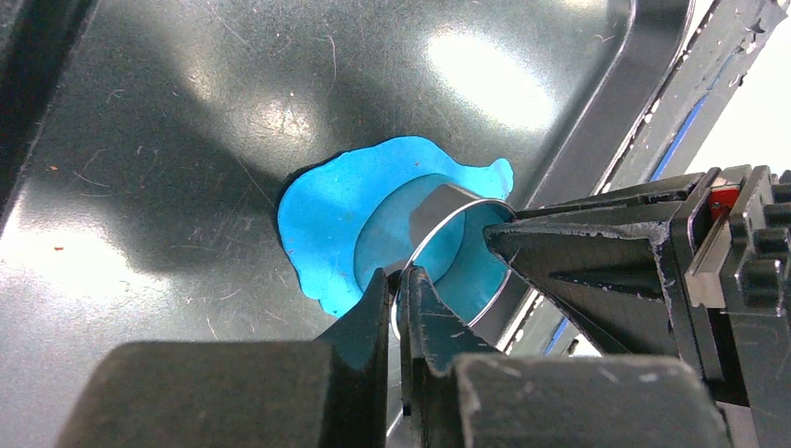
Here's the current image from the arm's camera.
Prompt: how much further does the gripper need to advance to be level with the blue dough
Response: About 24 millimetres.

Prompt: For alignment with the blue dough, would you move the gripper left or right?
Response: Left.

